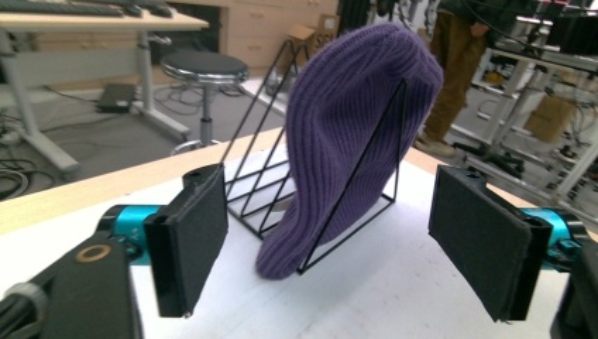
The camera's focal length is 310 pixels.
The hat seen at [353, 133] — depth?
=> Approx. 26.8 cm.
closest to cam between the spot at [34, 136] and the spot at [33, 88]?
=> The spot at [34, 136].
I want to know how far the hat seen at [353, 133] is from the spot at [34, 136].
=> Approx. 178.2 cm.
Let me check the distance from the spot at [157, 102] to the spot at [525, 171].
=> Approx. 260.3 cm.
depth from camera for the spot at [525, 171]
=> Approx. 206.0 cm.
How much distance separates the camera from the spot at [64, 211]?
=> Approx. 31.8 cm.
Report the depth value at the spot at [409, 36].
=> Approx. 23.4 cm.
